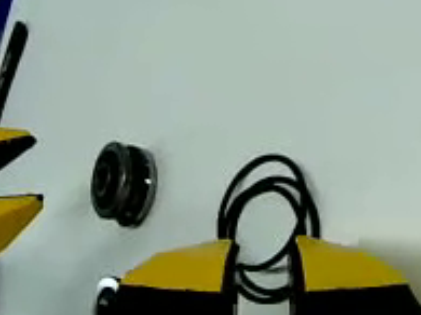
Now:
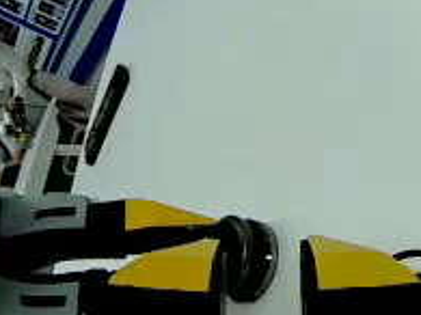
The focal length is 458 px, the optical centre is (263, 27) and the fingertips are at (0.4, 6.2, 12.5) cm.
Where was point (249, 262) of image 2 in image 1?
[128, 185]
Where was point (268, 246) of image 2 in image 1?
[147, 170]
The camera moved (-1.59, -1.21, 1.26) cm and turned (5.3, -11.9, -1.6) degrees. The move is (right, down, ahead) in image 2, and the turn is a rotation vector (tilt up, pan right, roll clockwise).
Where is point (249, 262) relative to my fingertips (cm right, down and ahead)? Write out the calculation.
Same point in image 1: (128, 185)
Lens distortion: too large to triangulate
Depth ≈ 19.2 cm
Right of the camera ≈ -0.7 cm
Down from the camera ≈ 10.8 cm
From the fingertips = (right, down, depth) − fingertips = (-0.7, 10.8, 19.2) − (0.4, 6.2, 12.5) = (-1.1, 4.6, 6.7) cm
If I closed now, would that point be between the fingertips? no
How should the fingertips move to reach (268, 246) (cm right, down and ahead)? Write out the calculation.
Same point in image 1: (147, 170)
Lens distortion: too large to triangulate
Depth ≈ 20.0 cm
Right of the camera ≈ 0.2 cm
Down from the camera ≈ 10.4 cm
From the fingertips = (right, down, depth) − fingertips = (0.2, 10.4, 20.0) − (0.4, 6.2, 12.5) = (-0.2, 4.2, 7.5) cm
If I closed now, would that point be between the fingertips? no
